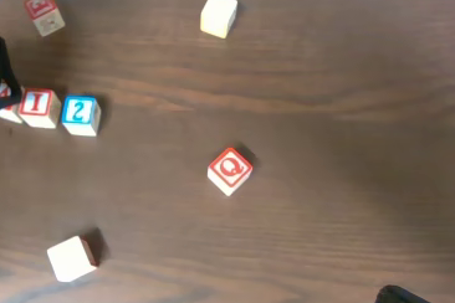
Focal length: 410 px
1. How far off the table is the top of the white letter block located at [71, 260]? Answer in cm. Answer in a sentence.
It reaches 3.1 centimeters.
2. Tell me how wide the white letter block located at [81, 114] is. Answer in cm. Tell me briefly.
Just about 3.7 centimeters.
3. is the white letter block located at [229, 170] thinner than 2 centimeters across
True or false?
False
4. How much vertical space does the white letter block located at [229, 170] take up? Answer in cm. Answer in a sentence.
I'd say 3.1 centimeters.
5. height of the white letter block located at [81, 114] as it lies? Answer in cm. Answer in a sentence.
Its top is 3.1 centimeters up.
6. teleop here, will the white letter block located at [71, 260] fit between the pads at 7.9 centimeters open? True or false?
True
